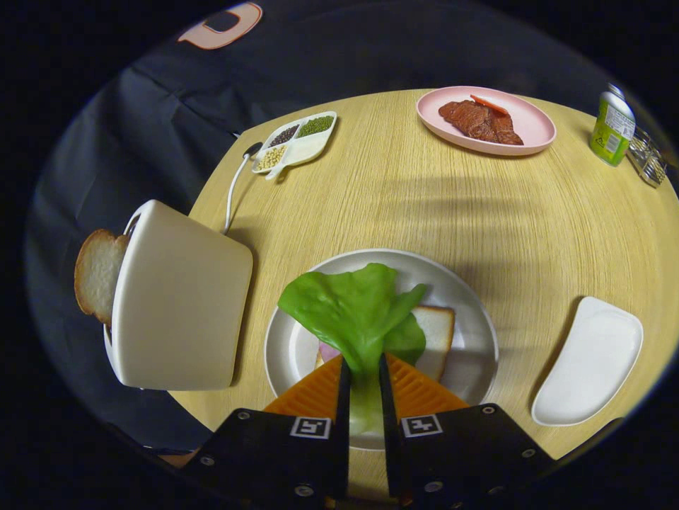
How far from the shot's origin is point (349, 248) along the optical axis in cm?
24.7

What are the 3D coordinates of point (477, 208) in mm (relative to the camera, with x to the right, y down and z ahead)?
(139, -56, 202)

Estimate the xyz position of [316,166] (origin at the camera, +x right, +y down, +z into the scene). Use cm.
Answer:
(-3.8, -15.5, 33.1)

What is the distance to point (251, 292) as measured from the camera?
280mm

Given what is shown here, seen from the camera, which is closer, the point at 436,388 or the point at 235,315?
the point at 436,388

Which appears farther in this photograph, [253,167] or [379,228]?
[253,167]

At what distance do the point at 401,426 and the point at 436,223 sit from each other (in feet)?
0.673

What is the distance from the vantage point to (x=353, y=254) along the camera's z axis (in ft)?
0.665

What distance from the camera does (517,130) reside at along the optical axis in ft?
0.669

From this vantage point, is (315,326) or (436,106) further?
(436,106)

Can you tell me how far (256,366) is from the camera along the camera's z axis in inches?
9.27

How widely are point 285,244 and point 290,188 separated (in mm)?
110

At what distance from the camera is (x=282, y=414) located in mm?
67

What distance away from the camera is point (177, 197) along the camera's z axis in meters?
0.716

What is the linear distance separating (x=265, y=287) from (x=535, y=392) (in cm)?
32.0

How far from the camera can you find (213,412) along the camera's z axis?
0.773 feet

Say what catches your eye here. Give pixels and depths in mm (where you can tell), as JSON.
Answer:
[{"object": "bread slice", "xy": [436, 333], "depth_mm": 155}, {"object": "lettuce leaf", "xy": [352, 312], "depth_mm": 152}, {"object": "round plate", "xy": [469, 312], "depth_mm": 151}, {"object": "toaster", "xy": [179, 304], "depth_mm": 180}, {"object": "empty white tray", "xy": [589, 361]}]

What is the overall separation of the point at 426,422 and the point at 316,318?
0.341 feet
